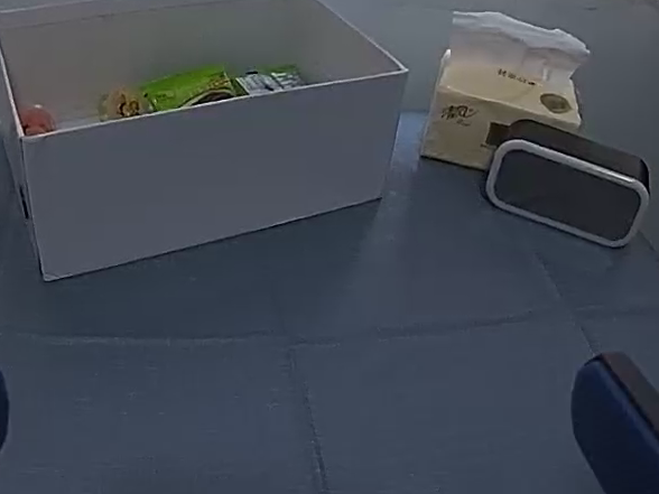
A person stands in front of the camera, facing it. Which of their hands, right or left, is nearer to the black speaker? Left
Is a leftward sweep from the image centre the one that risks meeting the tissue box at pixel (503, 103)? No
